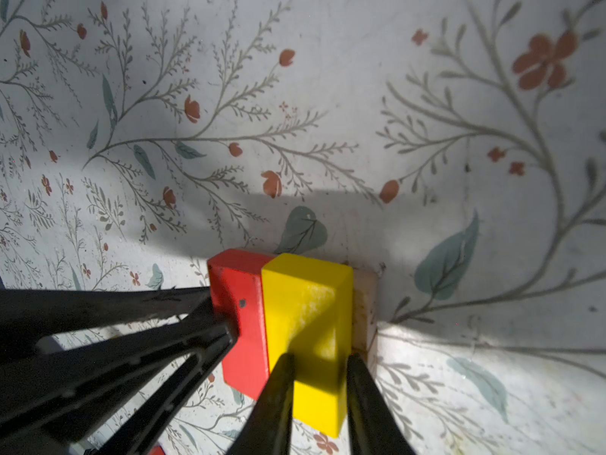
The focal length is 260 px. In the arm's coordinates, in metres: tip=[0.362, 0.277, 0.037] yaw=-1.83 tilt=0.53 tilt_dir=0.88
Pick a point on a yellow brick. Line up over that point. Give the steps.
Yellow brick: at (304, 300)
Going straight down, the gripper lands at: (317, 367)
Offset right in the image: about -0.003 m
Offset up in the image: about 0.028 m
Image right, in the arm's axes = (cos(yaw), sin(yaw)) = (cos(-1.83), sin(-1.83)) = (-0.256, -0.967)
Image up, in the arm's axes = (-sin(yaw), cos(yaw)) = (0.967, -0.256)
Move = offset right * image right + offset up * image up = -0.003 * (-0.256, -0.967) + 0.028 * (0.967, -0.256) = (0.028, -0.004) m
Target = tip + move = (0.362, 0.277) + (0.028, -0.004) = (0.390, 0.273) m
Length of the move = sqrt(0.028^2 + (-0.004)^2) = 0.028 m
Lined up before moving (within 0.02 m)? 0.028 >= 0.02, so no
